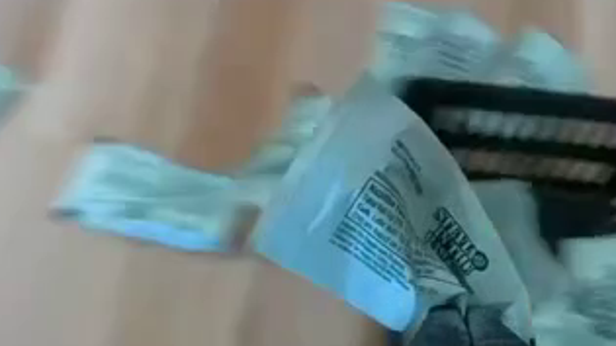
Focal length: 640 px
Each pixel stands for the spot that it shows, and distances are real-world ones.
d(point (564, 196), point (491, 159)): 3.9 cm
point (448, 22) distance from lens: 28.7 cm
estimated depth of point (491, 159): 24.5 cm
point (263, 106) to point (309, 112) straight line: 1.9 cm
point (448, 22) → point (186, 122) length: 12.3 cm
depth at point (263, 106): 27.4 cm
